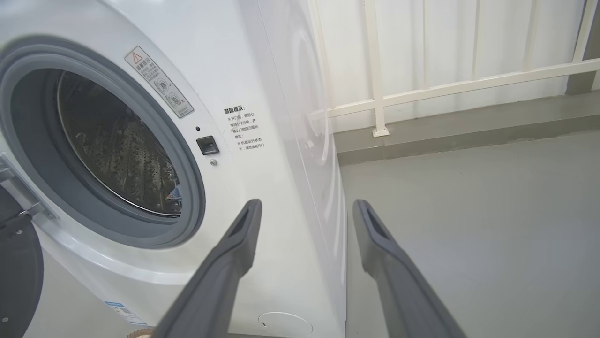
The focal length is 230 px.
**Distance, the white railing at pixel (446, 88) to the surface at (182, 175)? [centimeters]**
98.9 cm

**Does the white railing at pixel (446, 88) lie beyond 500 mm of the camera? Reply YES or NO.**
YES

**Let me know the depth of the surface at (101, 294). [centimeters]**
51.0 cm

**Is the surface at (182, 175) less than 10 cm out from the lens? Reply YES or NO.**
NO

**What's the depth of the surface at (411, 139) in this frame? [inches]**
37.0 in

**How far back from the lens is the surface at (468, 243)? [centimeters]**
57.1 cm

